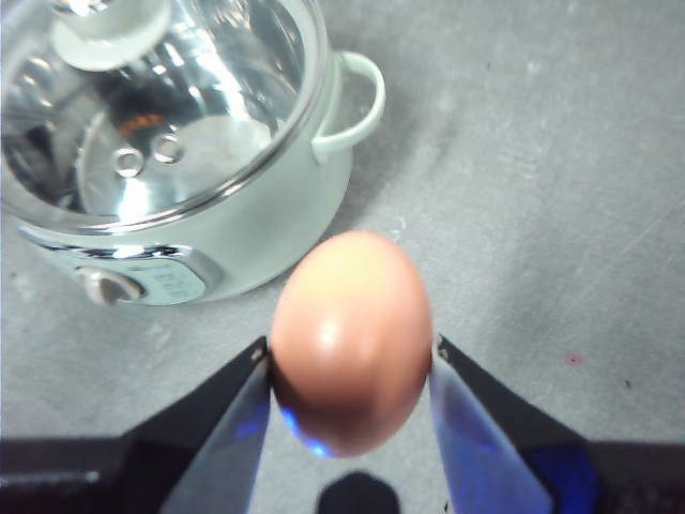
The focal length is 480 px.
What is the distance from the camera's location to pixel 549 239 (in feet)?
1.240

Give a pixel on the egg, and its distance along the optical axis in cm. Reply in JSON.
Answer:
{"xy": [351, 337], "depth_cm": 10.5}

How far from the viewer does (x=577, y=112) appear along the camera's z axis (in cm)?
42.3

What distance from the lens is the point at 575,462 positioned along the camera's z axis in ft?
0.204

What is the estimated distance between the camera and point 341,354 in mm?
104

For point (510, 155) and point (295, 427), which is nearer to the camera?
point (295, 427)

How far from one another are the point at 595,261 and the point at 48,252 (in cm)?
37.4

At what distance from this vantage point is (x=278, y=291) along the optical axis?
38.6 centimetres

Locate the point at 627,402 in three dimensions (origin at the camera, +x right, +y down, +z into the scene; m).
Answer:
(0.186, 0.099, 0.325)

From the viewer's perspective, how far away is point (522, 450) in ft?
0.254

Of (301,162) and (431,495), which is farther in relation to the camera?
(431,495)

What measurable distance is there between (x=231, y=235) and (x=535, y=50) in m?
0.347

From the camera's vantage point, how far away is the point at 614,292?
356 millimetres

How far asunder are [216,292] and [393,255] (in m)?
0.243

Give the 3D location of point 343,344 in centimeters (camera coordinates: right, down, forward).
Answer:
(-0.2, 1.9, 10.5)

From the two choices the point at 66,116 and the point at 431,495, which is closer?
the point at 431,495

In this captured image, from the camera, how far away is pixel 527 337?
35.0cm

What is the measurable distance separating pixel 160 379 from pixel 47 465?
338 mm
